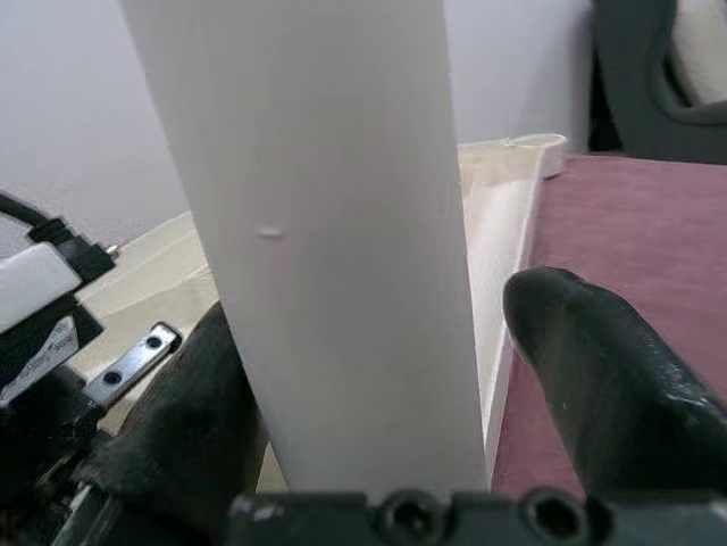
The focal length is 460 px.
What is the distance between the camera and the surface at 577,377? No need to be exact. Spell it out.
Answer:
Seventy-three millimetres
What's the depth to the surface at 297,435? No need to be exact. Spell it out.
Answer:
Seventy-one millimetres
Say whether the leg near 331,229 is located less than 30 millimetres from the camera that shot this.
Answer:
No
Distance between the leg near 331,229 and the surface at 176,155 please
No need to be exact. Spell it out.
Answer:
Twenty-six millimetres
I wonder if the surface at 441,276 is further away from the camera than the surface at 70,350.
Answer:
No
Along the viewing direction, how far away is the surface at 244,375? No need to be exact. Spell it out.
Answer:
Sixty-nine millimetres
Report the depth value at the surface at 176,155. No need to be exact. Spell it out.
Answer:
Sixty-five millimetres
